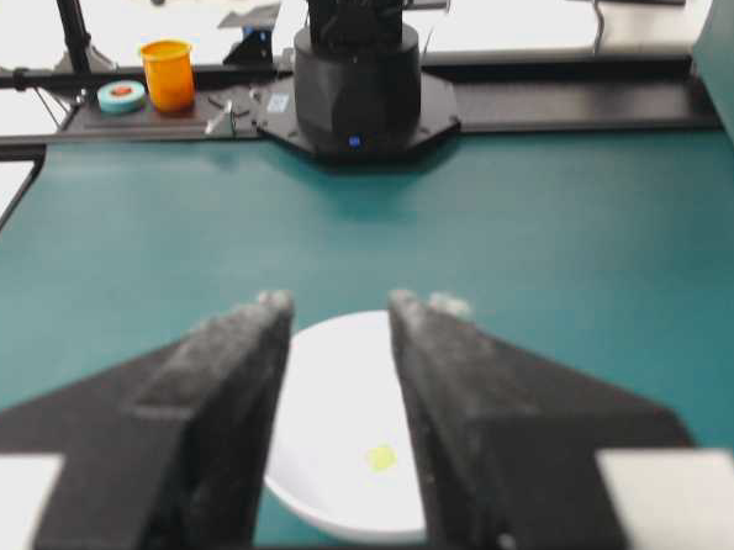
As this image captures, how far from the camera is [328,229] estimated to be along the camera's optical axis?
2.225ft

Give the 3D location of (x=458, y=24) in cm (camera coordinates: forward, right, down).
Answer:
(105.4, 11.9, -32.9)

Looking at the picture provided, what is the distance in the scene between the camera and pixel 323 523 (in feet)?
1.215

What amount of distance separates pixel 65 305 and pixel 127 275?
0.173 ft

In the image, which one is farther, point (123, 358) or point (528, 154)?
point (528, 154)

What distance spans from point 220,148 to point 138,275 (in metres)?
0.216

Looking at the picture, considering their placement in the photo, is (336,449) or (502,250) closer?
(336,449)

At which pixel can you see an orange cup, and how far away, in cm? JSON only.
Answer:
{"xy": [167, 74], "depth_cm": 85.4}

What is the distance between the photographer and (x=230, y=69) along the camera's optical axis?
92.2 centimetres

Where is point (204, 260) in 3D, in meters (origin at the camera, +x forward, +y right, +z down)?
(0.641, -0.131, -0.011)

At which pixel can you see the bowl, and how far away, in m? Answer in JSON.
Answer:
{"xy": [339, 395], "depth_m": 0.471}

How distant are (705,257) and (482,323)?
205mm

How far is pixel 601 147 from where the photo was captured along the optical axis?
0.803m

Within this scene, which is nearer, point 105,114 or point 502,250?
point 502,250

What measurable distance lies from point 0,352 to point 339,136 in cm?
35.9

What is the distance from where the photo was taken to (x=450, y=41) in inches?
39.40

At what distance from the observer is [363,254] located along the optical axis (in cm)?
64.7

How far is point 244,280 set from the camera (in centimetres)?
61.9

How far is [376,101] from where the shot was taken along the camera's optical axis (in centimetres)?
74.0
